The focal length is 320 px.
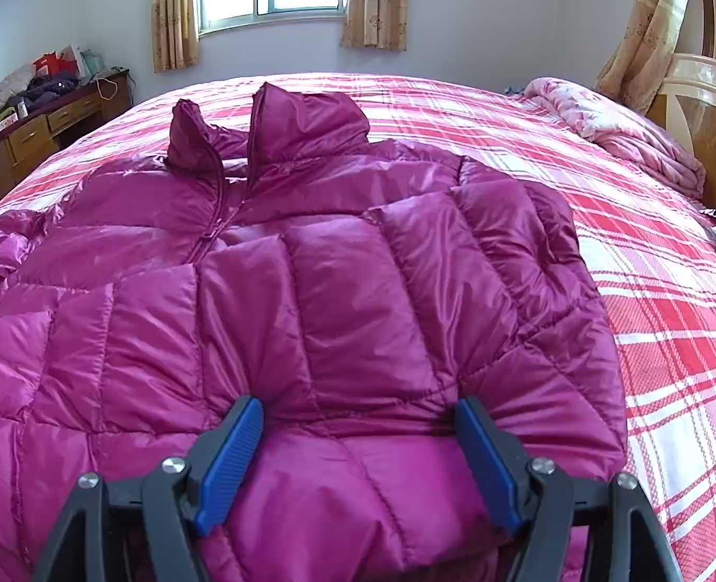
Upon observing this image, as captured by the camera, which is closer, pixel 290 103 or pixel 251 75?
pixel 290 103

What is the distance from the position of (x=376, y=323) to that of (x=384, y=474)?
0.166 ft

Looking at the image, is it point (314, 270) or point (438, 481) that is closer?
point (438, 481)

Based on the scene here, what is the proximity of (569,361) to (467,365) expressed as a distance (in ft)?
0.137

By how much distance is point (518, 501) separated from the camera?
0.055 meters

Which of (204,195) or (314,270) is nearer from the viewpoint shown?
(314,270)

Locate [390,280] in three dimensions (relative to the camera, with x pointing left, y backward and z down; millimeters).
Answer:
(-12, -122, -4)

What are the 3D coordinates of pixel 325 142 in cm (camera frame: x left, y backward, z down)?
(2.2, -21.1, -10.6)

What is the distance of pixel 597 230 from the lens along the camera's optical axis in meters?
0.233

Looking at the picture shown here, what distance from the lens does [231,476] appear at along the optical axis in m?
0.072

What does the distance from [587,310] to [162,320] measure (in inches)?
6.80

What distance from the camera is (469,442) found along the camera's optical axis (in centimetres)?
8.6

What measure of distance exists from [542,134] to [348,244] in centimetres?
58.6

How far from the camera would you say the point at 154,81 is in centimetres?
149.0

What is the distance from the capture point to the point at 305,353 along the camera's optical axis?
10.5cm

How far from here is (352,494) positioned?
7.6cm

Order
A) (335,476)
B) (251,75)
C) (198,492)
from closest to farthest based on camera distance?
(198,492)
(335,476)
(251,75)

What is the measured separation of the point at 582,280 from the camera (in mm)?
124

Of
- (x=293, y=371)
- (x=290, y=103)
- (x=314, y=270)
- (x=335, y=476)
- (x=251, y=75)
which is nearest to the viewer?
(x=335, y=476)

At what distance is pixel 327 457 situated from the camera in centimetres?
8.8

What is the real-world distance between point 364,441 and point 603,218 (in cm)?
32.5

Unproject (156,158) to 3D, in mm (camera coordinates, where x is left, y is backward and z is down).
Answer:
(176, -227, -121)

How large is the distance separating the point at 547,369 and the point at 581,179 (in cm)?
36.2
